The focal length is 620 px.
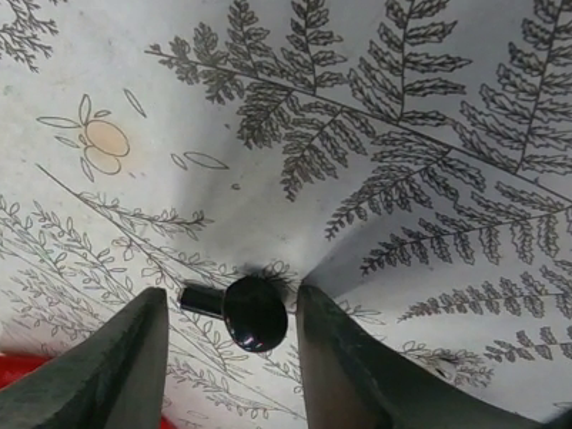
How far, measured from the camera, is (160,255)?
0.15m

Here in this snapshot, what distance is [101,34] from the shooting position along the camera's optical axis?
108 mm

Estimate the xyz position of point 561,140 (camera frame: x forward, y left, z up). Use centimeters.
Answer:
(9.9, -4.2, 1.1)

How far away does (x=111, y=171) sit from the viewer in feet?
0.45

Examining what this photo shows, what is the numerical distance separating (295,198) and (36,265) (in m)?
0.10

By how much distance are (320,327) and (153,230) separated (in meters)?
0.05

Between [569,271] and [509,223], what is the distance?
0.02 meters

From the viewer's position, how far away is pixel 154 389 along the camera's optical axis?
11.8 centimetres

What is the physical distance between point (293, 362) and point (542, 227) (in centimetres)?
8.8

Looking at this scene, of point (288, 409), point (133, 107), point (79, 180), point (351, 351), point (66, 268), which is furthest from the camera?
point (288, 409)

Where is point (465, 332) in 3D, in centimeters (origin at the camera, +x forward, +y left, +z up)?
(14.4, -4.1, -2.7)

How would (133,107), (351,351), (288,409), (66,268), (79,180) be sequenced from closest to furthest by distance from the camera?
(351,351), (133,107), (79,180), (66,268), (288,409)

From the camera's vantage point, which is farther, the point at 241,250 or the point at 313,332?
the point at 241,250

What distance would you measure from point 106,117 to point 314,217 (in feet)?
0.15

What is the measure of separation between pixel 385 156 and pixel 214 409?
14.3cm

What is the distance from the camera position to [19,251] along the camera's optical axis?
0.17 m

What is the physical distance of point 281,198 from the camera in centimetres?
12.7

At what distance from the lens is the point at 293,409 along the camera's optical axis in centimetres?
20.2

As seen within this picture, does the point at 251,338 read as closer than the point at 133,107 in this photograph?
No

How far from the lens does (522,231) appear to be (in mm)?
116

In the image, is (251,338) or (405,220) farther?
(251,338)

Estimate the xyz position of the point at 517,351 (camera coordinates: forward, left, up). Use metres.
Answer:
(0.144, -0.052, -0.031)

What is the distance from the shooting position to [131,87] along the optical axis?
4.53 inches
